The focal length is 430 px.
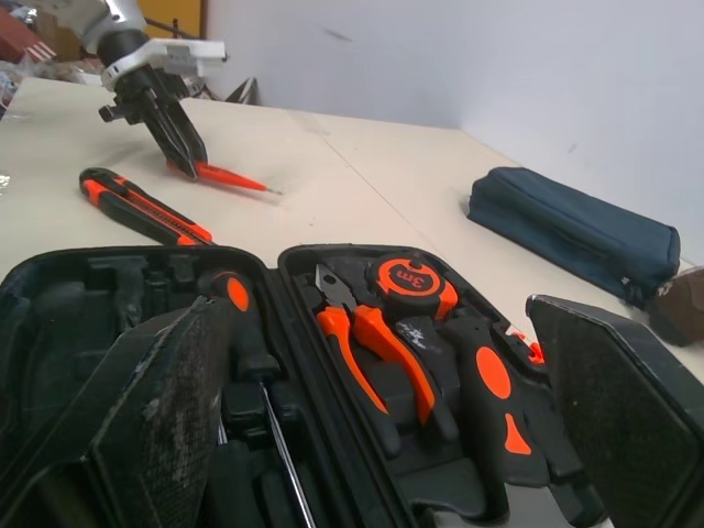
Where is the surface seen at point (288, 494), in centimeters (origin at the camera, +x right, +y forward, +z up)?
(-2.7, 18.0, -9.6)

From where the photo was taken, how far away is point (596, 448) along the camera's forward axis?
2.87 inches

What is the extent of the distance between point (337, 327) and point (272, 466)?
88 mm

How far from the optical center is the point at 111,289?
25.8cm

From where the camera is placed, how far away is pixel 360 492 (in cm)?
17.4

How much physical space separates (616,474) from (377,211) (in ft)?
1.363

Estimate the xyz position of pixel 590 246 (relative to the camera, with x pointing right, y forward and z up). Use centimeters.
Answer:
(26.4, 47.6, 2.1)

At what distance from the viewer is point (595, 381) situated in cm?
7.4

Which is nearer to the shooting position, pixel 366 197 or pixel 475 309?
pixel 475 309

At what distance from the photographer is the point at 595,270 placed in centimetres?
47.6

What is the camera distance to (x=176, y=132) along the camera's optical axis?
0.406 metres

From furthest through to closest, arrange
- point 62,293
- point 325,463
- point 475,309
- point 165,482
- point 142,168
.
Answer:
point 142,168
point 475,309
point 62,293
point 325,463
point 165,482

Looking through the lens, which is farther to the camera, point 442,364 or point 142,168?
point 142,168

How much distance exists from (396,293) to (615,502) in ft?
0.765

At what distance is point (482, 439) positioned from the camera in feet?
0.708

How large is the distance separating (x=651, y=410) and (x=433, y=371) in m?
0.193

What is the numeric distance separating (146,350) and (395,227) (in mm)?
397

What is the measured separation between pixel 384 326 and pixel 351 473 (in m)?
0.106

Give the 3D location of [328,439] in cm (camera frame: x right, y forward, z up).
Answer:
(-1.1, 19.1, -7.7)

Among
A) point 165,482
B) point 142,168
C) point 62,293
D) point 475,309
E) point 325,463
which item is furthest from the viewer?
point 142,168

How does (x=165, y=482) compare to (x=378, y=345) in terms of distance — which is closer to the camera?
(x=165, y=482)

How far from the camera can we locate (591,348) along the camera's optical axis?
7.5cm

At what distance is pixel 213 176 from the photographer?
41.5 centimetres
